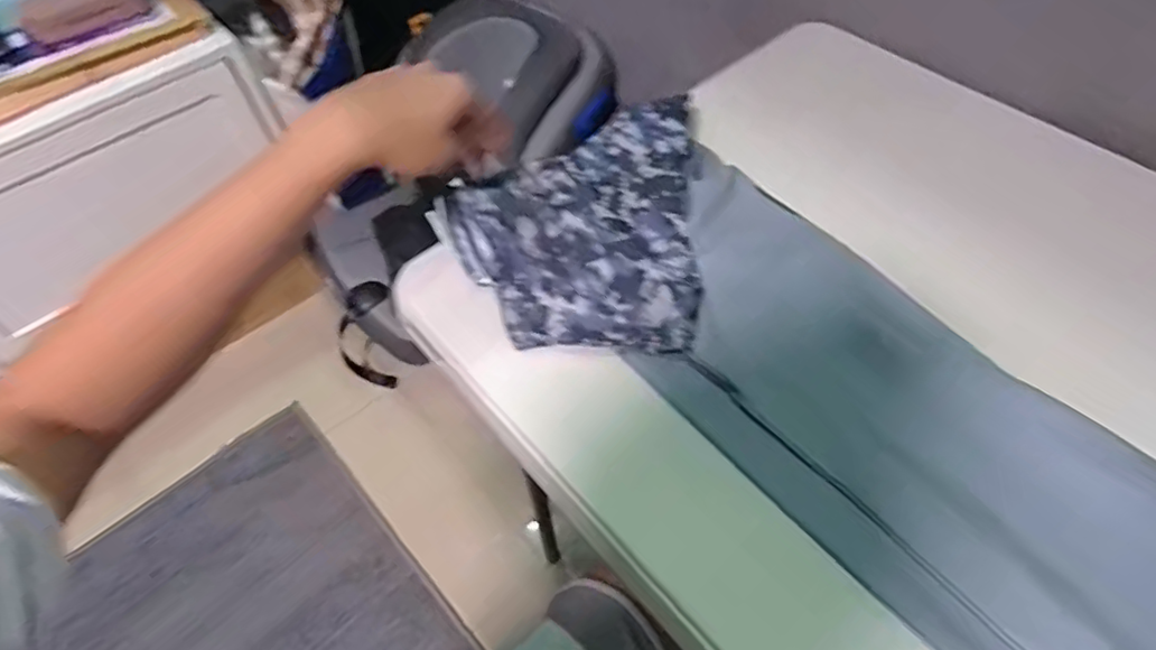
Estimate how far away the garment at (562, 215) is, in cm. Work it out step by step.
Edge pixels: (442, 238), (690, 239)
Real size ≈ 21.4 cm
Size in pixels = sqrt((690 - 442)^2 + (239 - 238)^2) = 248 px
Focal length ≈ 640 px
Depth = focal length * real size / size in pixels = 640 * 21.4 / 248 = 55.2 cm
